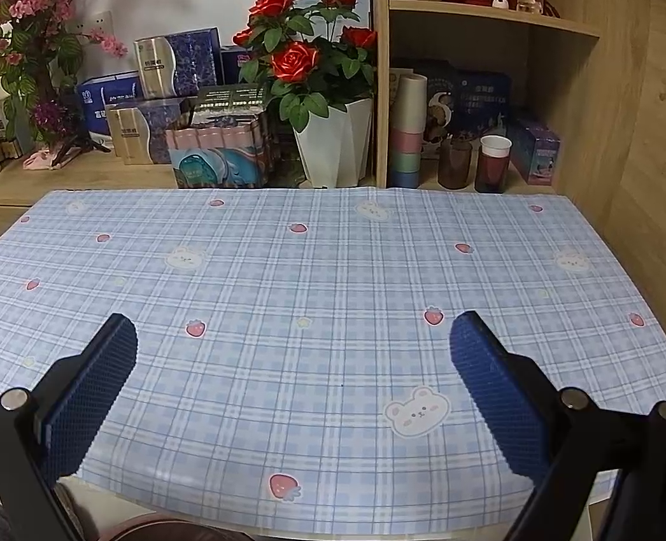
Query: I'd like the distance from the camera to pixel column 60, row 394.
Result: around 6.9 centimeters
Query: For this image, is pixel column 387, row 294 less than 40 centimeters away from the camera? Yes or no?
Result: no
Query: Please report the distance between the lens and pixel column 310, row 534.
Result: around 29.7 centimeters
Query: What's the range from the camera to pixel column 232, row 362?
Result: around 43.0 centimeters
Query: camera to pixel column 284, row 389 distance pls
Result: around 40.5 centimeters
